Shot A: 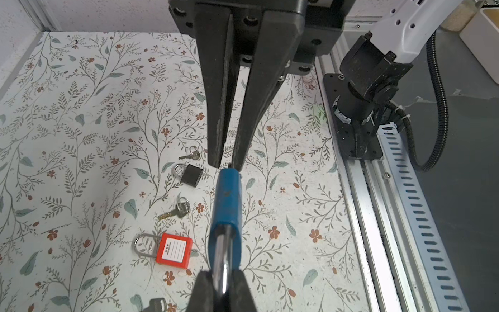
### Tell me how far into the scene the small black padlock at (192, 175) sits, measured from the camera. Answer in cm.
Approximately 41.5 cm.

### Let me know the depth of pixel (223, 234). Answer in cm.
Approximately 9.4 cm.

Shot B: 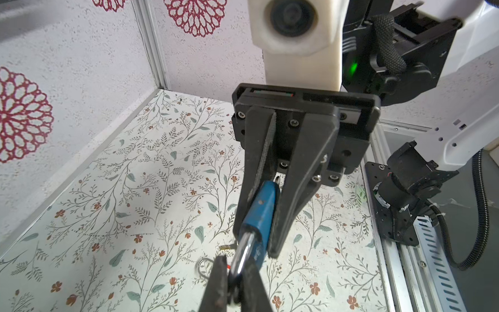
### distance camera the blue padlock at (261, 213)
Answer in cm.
Approximately 10.4 cm.

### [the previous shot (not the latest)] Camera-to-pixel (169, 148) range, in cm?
Approximately 44.3 cm.

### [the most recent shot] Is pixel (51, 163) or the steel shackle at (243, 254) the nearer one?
The steel shackle at (243, 254).

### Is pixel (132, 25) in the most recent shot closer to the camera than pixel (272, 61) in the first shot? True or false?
False.

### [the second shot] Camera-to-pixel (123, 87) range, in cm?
Approximately 59.4 cm.

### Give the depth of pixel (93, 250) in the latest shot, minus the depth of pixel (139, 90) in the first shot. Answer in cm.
-15.9 cm.

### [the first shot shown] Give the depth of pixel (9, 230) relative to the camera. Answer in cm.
Approximately 34.7 cm.

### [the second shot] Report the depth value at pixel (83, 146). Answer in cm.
Approximately 49.7 cm.

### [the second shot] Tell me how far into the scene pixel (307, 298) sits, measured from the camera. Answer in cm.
Approximately 33.8 cm.

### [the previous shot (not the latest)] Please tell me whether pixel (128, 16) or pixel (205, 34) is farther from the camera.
Pixel (128, 16).

